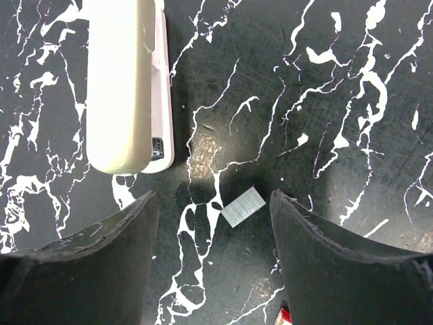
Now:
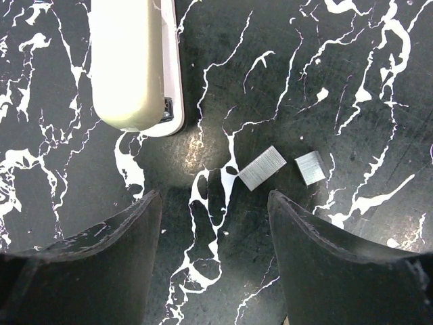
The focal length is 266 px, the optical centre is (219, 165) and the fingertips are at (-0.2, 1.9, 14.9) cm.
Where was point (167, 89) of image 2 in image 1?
[158, 129]
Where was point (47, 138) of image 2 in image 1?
[53, 167]
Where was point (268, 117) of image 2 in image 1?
[251, 158]
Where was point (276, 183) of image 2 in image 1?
[257, 220]
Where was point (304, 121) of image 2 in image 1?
[284, 164]
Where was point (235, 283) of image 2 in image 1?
[217, 309]
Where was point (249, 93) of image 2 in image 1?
[235, 135]
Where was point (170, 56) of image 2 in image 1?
[162, 98]
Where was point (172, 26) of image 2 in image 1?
[165, 70]
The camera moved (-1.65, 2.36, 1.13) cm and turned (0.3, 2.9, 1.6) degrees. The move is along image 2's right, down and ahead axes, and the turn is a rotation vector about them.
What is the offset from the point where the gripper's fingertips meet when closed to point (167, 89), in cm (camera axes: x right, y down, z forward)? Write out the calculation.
In image 1: (158, 129)
Lens distortion: small
Corrected for the turn = (158, 129) rotated by (-0.3, -2.9, -1.6) degrees = (143, 132)
Parallax in y = 132 − 89 = 43 px
Pixels from centre = 132 − 165 = -33 px
Depth = (focal length × move down − pixels from centre × move ahead) / parallax = (266 × 2.36 − (-33) × 1.13) / 43 = (627.76 − (-37.29)) / 43 = 665.05 / 43 = 15.5 cm
Right of the camera = (x − centre x) × depth / focal length = (167 − 219) × 15.5 / 266 = -3.0 cm
Down from the camera = (y − centre y) × depth / focal length = (89 − 165) × 15.5 / 266 = -4.4 cm
Offset = (right, down, depth) − fingertips = (-3.0, -4.4, 15.5) − (-0.2, 1.9, 14.9) = (-2.8, -6.3, 0.6) cm
Between the fingers? no
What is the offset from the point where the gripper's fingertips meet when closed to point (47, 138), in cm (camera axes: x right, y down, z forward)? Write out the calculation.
In image 1: (53, 167)
Lens distortion: small
Corrected for the turn = (53, 167) rotated by (-0.3, -2.9, -1.6) degrees = (34, 173)
Parallax in y = 173 − 138 = 35 px
Pixels from centre = 173 − 165 = 8 px
Depth = (focal length × move down − pixels from centre × move ahead) / parallax = (266 × 2.36 − 8 × 1.13) / 35 = (627.76 − 9.04) / 35 = 618.72 / 35 = 17.7 cm
Right of the camera ≈ -11.6 cm
Down from the camera ≈ -1.8 cm
Offset = (right, down, depth) − fingertips = (-11.6, -1.8, 17.7) − (-0.2, 1.9, 14.9) = (-11.4, -3.7, 2.8) cm
Between the fingers? no
